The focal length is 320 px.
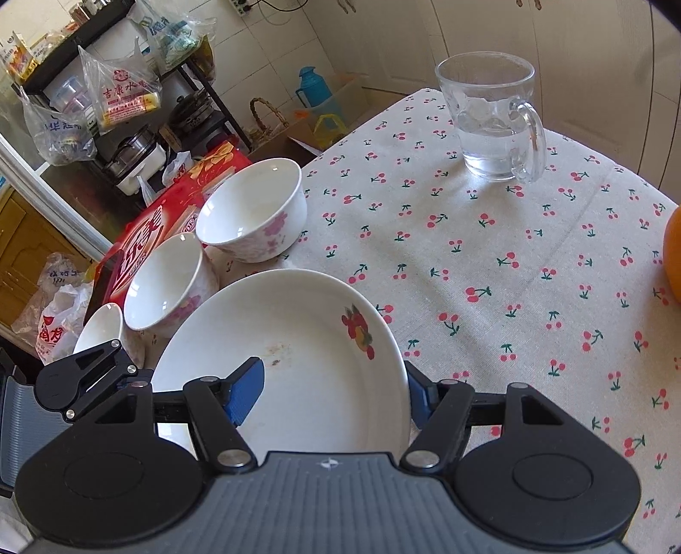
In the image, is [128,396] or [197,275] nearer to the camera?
[128,396]

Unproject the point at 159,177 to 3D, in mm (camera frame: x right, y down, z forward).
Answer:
(-714, -405, 1084)

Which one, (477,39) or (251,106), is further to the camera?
(251,106)

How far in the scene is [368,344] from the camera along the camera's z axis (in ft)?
0.479

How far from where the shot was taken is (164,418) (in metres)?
0.078

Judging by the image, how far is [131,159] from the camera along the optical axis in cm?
98.6

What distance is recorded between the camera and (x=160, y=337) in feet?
0.982

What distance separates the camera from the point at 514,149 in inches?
8.47

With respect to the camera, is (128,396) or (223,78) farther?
(223,78)

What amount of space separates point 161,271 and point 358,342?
0.254 meters

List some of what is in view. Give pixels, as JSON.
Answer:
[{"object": "red box", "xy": [168, 229]}]

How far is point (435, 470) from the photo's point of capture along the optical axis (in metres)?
0.052

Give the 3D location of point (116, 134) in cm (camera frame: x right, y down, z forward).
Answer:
(-104.4, -69.0, 111.9)

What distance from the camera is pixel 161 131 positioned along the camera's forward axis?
1.073 meters

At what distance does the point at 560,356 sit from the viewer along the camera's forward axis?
15.8 centimetres

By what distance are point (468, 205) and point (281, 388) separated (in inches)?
7.96

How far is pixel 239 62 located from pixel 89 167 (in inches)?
35.06

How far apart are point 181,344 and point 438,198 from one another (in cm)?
23.1
